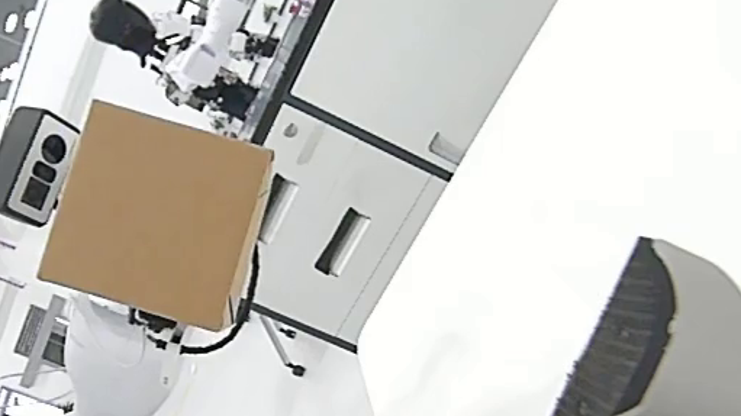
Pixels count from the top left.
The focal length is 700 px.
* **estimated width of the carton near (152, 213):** 8.4 cm
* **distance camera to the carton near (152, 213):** 28.9 cm
